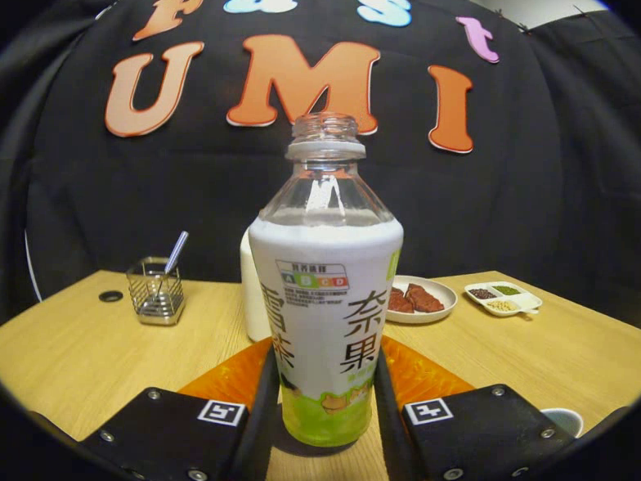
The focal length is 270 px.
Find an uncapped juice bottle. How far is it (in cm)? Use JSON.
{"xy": [326, 307], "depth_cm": 8.4}
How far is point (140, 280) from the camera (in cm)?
31.8
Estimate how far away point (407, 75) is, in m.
0.57
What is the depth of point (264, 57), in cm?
49.0
